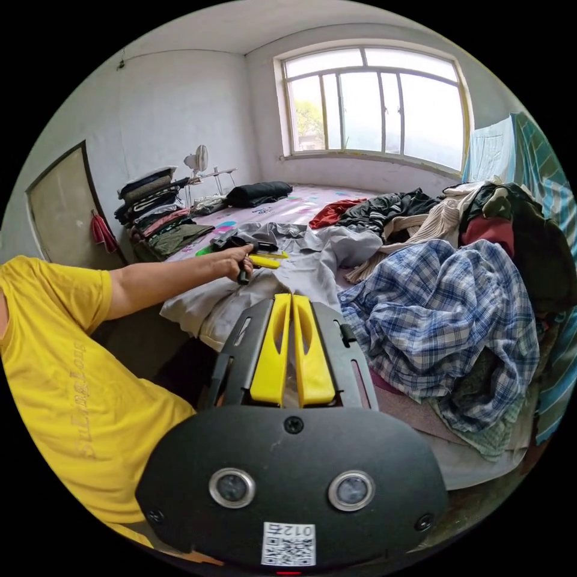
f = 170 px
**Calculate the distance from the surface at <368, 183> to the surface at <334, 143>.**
~2.4 feet

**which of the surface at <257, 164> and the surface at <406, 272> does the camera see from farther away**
the surface at <257, 164>

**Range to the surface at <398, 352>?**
~0.8 feet

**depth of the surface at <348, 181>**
~5.7 feet

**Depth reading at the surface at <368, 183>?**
~5.3 feet

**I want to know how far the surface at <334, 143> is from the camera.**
~5.3 feet

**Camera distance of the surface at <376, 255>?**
~1.6 feet

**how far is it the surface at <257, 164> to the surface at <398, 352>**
~9.8 feet

